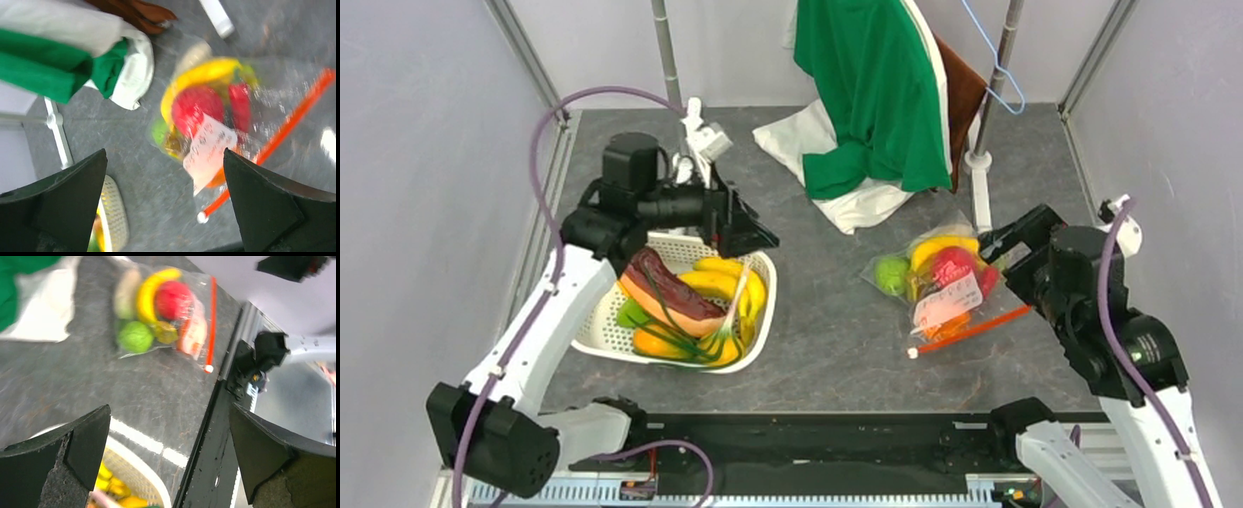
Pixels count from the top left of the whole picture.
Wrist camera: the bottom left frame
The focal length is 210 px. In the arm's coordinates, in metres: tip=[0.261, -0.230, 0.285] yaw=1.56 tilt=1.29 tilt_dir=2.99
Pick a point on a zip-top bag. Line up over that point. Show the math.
Zip-top bag: pixel (201, 293)
Spot straight below the gripper: (104, 442)
Error right in the image ≈ 0.168 m
Error up in the image ≈ 0.341 m
Image right, in the arm's axes = (cos(yaw), sin(yaw)) = (cos(1.56), sin(1.56)) = (0.011, 1.000)
Image up, in the arm's axes = (-sin(yaw), cos(yaw)) = (-1.000, 0.011)
Move = error right · image right + error up · image up = 0.168 · (0.011, 1.000) + 0.341 · (-1.000, 0.011) = (-0.339, 0.172) m
Goal = tip + move = (0.261, -0.230) + (-0.339, 0.172) = (-0.078, -0.058) m
Distance to move = √((-0.339)² + 0.172²) = 0.380 m
Lined up to begin with (within 0.02 m)? 0.380 ≥ 0.02, so no
